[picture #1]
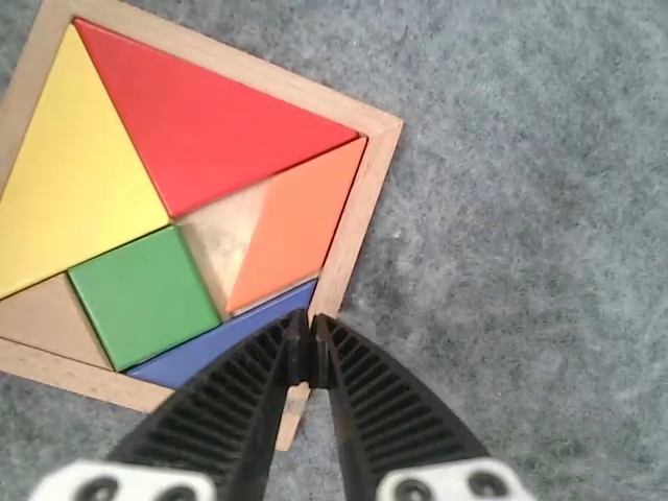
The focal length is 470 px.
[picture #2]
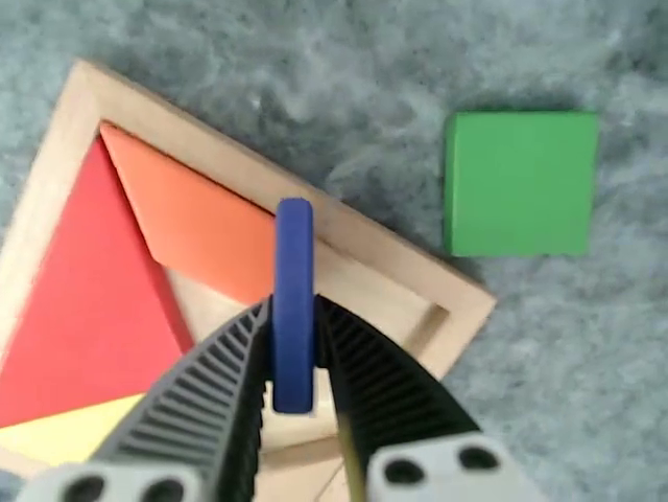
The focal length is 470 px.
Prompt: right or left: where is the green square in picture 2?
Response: Right

